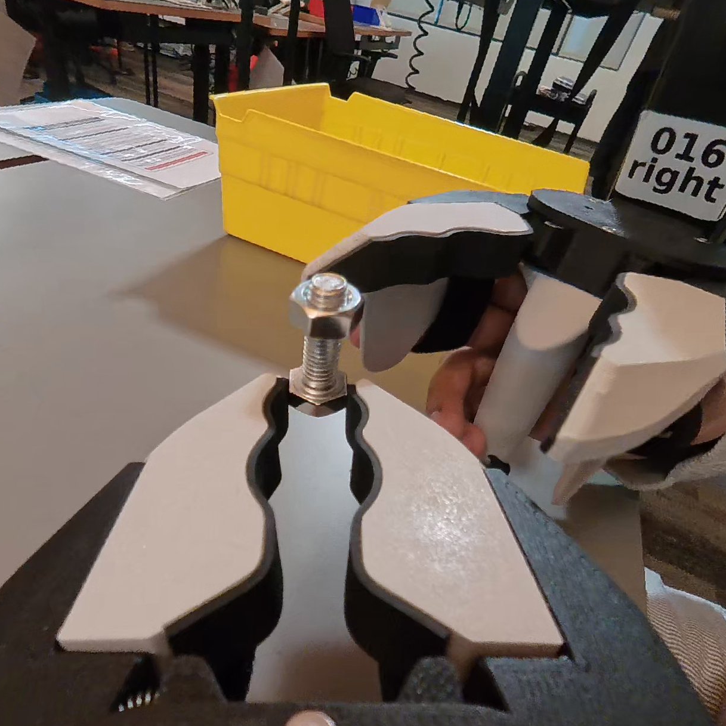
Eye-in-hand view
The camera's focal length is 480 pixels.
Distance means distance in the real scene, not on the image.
Going straight from the point at <241, 33> to the point at <703, 352> covers 122.9 centimetres.
Between the point at <98, 502> and the point at <638, 260>, the greater distance from the camera belongs to the point at <638, 260>.
The distance from the camera to the point at <263, 278> comes out to 38.8 centimetres.
The point at <703, 352> and the point at <719, 46> differ in depth, and the closer of them is the point at <703, 352>.
Of the point at <241, 33> and the point at <123, 73>, the one in front from the camera's view is the point at <241, 33>.
